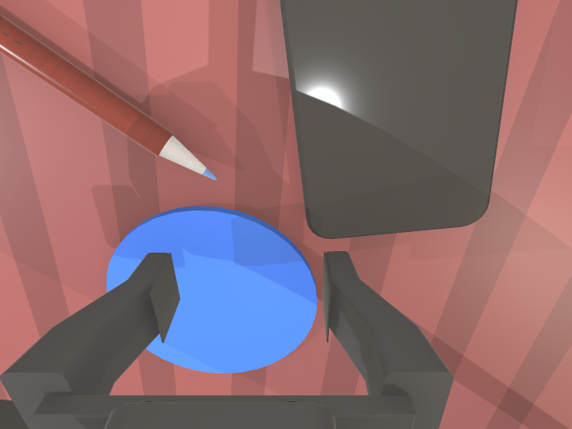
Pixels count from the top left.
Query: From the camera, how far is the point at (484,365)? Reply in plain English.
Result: Around 7.9 in.
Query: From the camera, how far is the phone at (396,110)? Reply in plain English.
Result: Around 5.1 in.
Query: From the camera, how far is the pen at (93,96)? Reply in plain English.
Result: Around 5.0 in.
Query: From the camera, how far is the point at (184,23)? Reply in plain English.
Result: Around 4.9 in.
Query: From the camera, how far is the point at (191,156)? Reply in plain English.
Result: Around 5.6 in.
